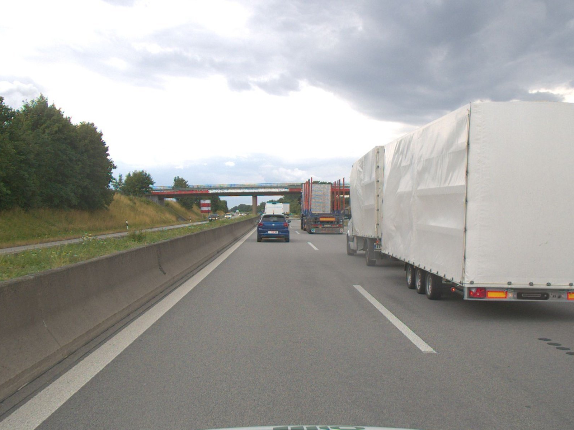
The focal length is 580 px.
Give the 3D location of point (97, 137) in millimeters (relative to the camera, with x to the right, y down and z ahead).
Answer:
(-21711, -8550, 66526)

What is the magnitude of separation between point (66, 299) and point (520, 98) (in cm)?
587

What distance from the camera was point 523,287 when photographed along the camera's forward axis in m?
7.19

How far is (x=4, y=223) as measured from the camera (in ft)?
147

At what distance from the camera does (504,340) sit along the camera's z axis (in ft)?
23.3

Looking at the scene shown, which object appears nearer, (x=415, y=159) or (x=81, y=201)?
(x=415, y=159)

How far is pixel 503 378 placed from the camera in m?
5.44

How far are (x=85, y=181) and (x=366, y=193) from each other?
52557mm

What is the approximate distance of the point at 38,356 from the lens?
5.46 metres

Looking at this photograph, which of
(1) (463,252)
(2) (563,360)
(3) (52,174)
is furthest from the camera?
(3) (52,174)

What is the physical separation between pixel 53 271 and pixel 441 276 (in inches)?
248

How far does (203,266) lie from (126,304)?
7.96 metres

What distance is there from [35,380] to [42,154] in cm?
5092

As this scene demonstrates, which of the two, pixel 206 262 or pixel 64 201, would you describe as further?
pixel 64 201

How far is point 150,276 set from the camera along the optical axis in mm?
10842

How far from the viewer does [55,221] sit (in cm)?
5330

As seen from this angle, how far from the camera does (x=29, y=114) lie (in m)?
58.2

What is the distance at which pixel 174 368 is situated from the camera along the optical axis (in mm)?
5817

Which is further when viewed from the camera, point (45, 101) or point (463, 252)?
point (45, 101)

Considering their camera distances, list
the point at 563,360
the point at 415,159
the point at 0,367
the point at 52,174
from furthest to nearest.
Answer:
the point at 52,174, the point at 415,159, the point at 563,360, the point at 0,367

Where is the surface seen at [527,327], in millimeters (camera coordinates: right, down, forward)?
(3162, 1412, 7611)

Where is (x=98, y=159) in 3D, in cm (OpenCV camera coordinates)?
(-2231, -627, 6839)

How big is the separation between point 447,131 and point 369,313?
121 inches
